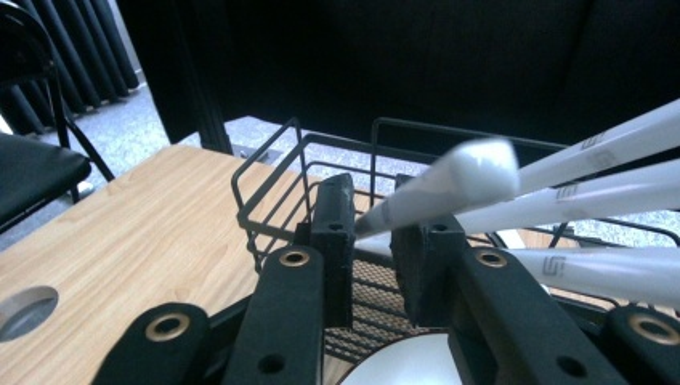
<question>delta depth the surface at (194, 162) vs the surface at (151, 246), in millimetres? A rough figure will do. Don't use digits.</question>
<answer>one hundred seven millimetres</answer>
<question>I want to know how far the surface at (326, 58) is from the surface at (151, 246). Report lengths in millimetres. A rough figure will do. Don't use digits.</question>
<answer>one thousand fourteen millimetres</answer>
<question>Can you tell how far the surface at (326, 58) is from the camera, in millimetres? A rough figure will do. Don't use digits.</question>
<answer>one thousand one hundred ninety-three millimetres</answer>
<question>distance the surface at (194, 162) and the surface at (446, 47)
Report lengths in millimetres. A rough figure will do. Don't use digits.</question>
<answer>eight hundred forty-eight millimetres</answer>
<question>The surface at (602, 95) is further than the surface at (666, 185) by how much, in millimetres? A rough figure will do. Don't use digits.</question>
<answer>eight hundred thirty-two millimetres</answer>
